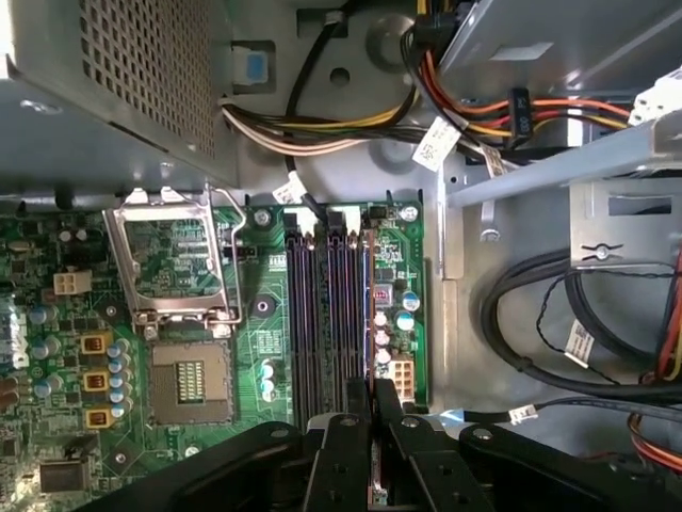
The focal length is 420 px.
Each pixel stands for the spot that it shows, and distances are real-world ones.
<question>dist the spot at x=147, y=185 to the spot at x=13, y=178?</question>
<answer>Measured in 3D, the distance from the spot at x=147, y=185 to the spot at x=13, y=178 is 46 millimetres.</answer>
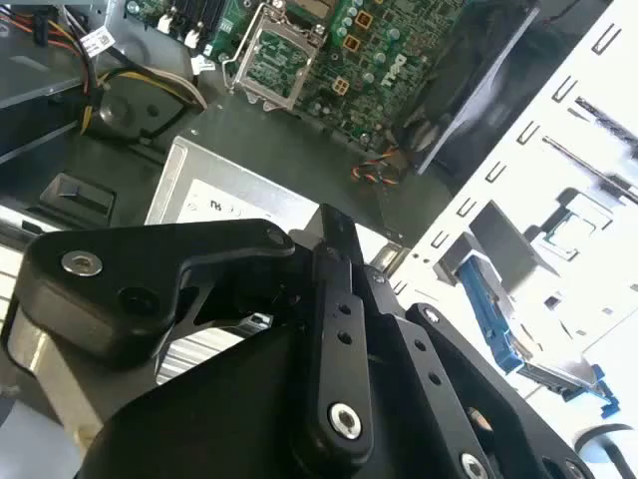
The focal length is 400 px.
<question>dist the spot at x=202, y=44 to the spot at x=483, y=273?</question>
<answer>Measured in 3D, the distance from the spot at x=202, y=44 to the spot at x=483, y=273 is 307 millimetres.</answer>
